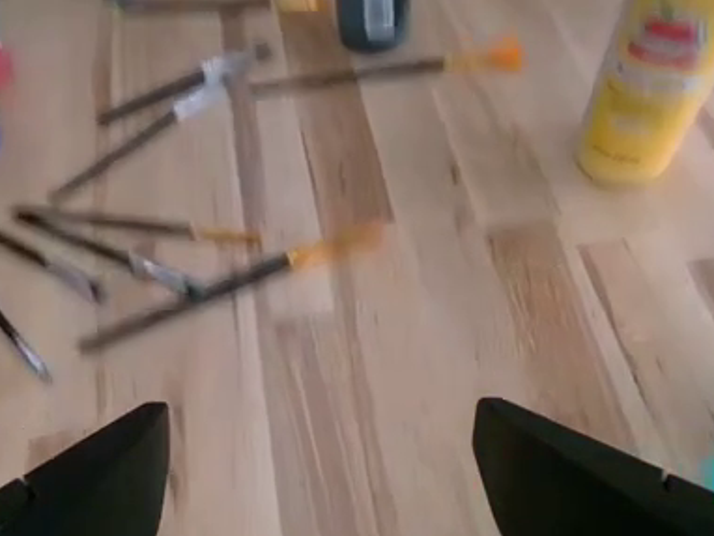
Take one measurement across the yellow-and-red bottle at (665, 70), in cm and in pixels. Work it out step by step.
Actual size: about 4.8 cm
Edge pixels: (614, 41), (706, 94)
Apparent size = sqrt((706 - 614)^2 + (94 - 41)^2) = 106 px
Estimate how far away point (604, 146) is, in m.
0.316
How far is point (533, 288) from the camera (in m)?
0.317
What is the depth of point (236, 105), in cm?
41.8
